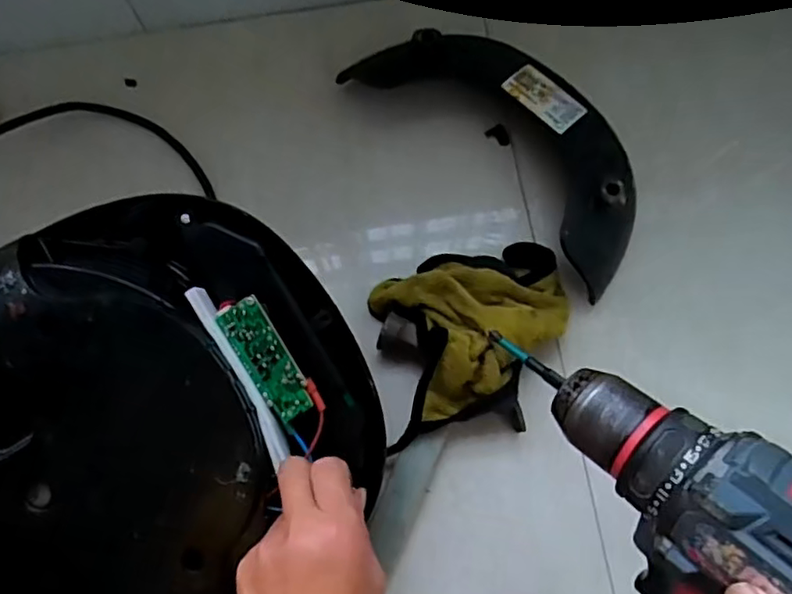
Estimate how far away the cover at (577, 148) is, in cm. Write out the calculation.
Endpoints: (354, 63), (608, 287)
Actual size ≈ 28.0 cm
Apparent size = √((608 − 354)² + (287 − 63)²) = 339 px
Focal length ≈ 620 px
Distance from the camera = focal length × actual size / apparent size = 620 × 28.0 / 339 = 51.2 cm
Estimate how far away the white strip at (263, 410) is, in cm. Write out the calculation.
Endpoints: (194, 287), (284, 461)
Actual size ≈ 11.7 cm
Apparent size = √((284 − 194)² + (461 − 287)²) = 196 px
Distance from the camera = focal length × actual size / apparent size = 620 × 11.7 / 196 = 37.0 cm
